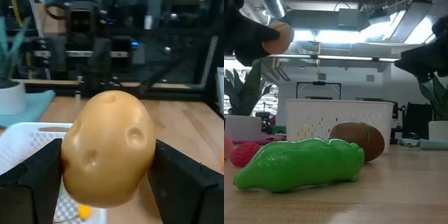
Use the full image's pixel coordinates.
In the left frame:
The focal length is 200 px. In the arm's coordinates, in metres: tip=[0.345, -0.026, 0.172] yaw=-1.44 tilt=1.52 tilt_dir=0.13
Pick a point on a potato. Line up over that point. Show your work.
Potato: at (108, 147)
Where the gripper would land: (105, 149)
Offset right in the picture ≈ -0.002 m
Offset up in the picture ≈ -0.024 m
Picture right, in the arm's axes = (cos(yaw), sin(yaw)) = (cos(-1.44), sin(-1.44)) = (0.130, -0.991)
Picture up, in the arm's axes = (-sin(yaw), cos(yaw)) = (0.991, 0.130)
Move = offset right × picture right + offset up × picture up = -0.002 × (0.130, -0.991) + (-0.024) × (0.991, 0.130) = (-0.024, -0.001) m
Goal = tip + move = (0.345, -0.026) + (-0.024, -0.001) = (0.321, -0.027) m
Distance to move = √((-0.024)² + (-0.001)²) = 0.024 m
Lined up before the move (within 0.02 m)? 0.024 ≥ 0.02, so no
